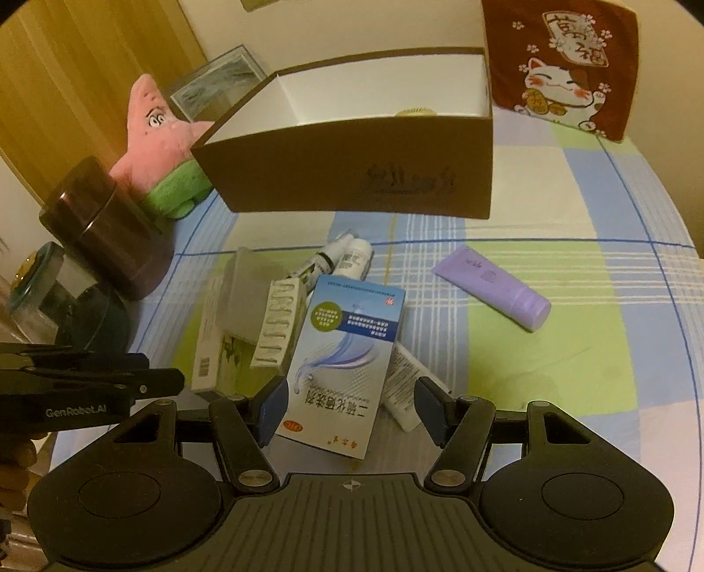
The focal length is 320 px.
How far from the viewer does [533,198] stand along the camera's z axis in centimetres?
31.1

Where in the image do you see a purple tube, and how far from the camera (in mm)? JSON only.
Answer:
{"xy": [492, 286], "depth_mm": 250}

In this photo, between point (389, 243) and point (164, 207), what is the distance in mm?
343

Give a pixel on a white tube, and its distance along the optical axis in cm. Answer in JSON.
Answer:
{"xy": [405, 387], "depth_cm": 24.1}

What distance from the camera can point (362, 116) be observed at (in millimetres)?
488

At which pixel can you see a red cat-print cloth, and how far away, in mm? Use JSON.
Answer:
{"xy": [559, 66], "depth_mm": 297}

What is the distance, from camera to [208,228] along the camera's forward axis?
43.0 cm

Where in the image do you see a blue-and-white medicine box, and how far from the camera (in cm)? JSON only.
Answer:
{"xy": [347, 351], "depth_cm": 21.4}

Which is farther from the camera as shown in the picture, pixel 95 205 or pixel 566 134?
pixel 566 134

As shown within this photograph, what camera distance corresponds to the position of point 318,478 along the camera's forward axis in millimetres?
58

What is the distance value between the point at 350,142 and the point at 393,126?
0.046 m

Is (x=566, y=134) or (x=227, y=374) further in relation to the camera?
(x=566, y=134)

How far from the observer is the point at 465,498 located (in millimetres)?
51

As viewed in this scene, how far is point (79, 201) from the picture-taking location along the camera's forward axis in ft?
0.869

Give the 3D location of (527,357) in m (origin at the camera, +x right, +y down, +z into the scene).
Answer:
(0.137, 0.041, 0.228)

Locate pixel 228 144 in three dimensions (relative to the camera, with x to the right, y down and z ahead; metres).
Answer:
(-0.137, -0.176, 0.315)

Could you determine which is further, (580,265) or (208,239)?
(208,239)

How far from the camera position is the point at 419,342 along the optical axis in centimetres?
26.3

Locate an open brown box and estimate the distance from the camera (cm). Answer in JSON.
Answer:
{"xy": [353, 175], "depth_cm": 31.4}

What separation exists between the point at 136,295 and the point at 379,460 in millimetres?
379

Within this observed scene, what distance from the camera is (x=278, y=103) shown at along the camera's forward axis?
0.472 meters

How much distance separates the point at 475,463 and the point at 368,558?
0.035 metres
